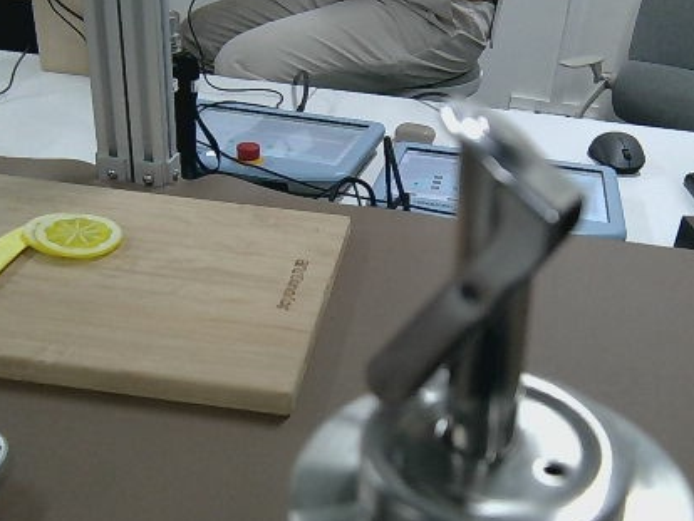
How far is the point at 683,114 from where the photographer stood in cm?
212.0

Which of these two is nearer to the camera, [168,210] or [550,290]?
[550,290]

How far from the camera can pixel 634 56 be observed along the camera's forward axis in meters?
2.254

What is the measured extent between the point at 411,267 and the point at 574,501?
421 mm

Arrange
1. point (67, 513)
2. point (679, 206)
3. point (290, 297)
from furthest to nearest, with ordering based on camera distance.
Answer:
point (679, 206) → point (290, 297) → point (67, 513)

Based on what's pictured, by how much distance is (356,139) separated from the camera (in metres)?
1.050

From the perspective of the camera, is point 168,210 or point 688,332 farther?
point 168,210

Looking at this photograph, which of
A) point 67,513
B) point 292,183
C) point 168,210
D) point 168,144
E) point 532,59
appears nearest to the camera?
point 67,513

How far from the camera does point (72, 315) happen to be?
492 millimetres

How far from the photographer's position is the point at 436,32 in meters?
1.500

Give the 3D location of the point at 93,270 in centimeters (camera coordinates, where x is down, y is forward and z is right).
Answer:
(0.7, 54.1, -17.4)

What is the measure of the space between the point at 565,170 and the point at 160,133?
0.557 metres

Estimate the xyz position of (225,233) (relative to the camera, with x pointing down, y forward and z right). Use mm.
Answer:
(-20, 600, -93)

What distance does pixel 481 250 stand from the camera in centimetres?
18.0

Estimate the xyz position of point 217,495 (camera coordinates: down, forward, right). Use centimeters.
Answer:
(11.8, 38.9, -6.5)

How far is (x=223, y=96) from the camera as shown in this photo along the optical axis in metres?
1.296

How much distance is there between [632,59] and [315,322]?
2.059m

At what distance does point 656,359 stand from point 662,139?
0.822 meters

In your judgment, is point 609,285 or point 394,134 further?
point 394,134

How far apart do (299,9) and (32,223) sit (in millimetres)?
1203

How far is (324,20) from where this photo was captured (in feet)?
4.739

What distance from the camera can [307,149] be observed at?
1019mm

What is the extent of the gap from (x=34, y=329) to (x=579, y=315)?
14.44 inches
